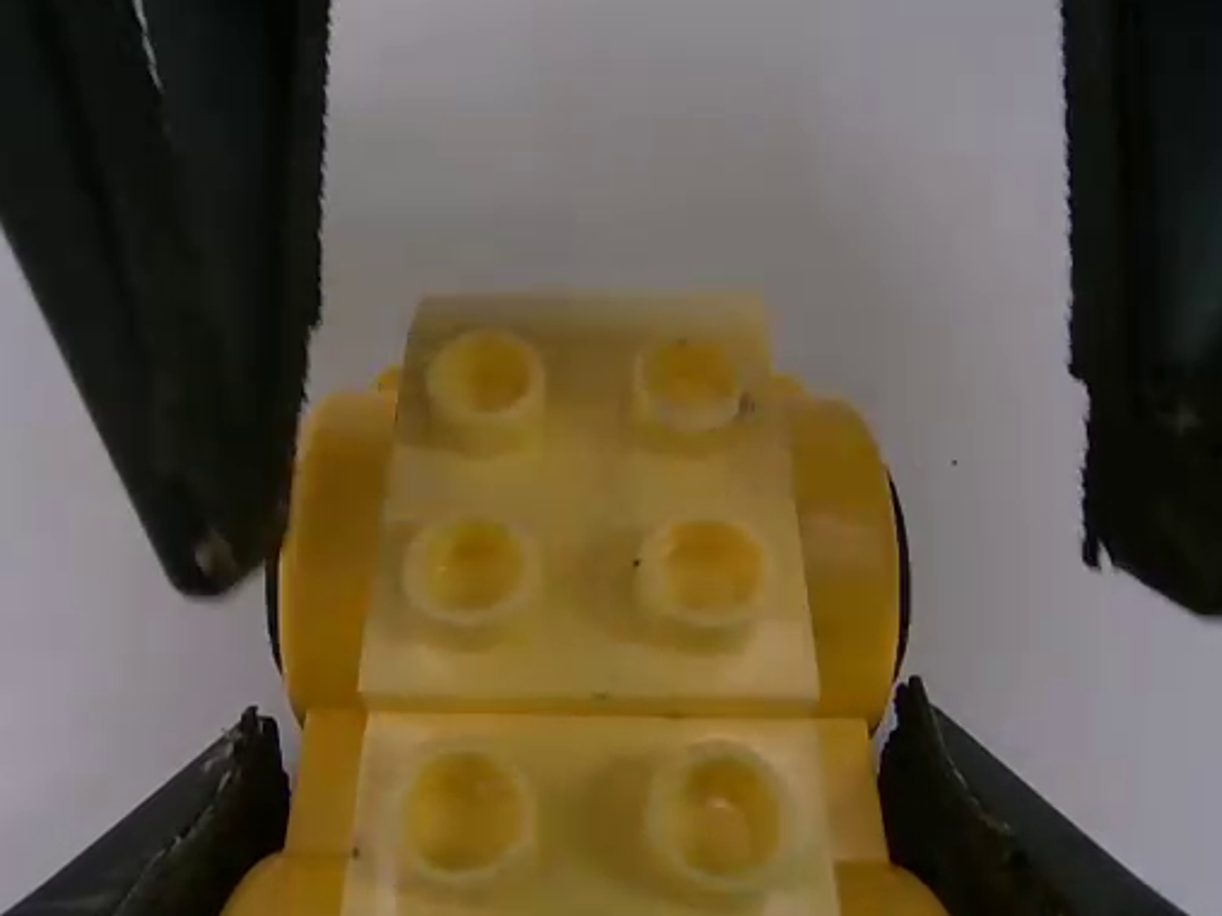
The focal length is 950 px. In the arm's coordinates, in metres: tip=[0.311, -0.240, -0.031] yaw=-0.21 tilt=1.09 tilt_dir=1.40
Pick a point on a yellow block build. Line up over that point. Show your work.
Yellow block build: at (586, 543)
Going straight down, the gripper lands at: (558, 772)
Gap right in the image ≈ 0.005 m
Gap up in the image ≈ 0.007 m
Image right, in the arm's axes = (cos(yaw), sin(yaw)) = (cos(-0.21), sin(-0.21)) = (0.978, -0.208)
Image up, in the arm's axes = (-sin(yaw), cos(yaw)) = (0.208, 0.978)
Move = gap right * image right + gap up * image up = 0.005 * (0.978, -0.208) + 0.007 * (0.208, 0.978) = (0.006, 0.006) m
Target = tip + move = (0.311, -0.240) + (0.006, 0.006) = (0.317, -0.234) m
Distance to move = sqrt(0.006^2 + 0.006^2) = 0.008 m
Already lined up (within 0.02 m)? 0.008 < 0.02, so yes
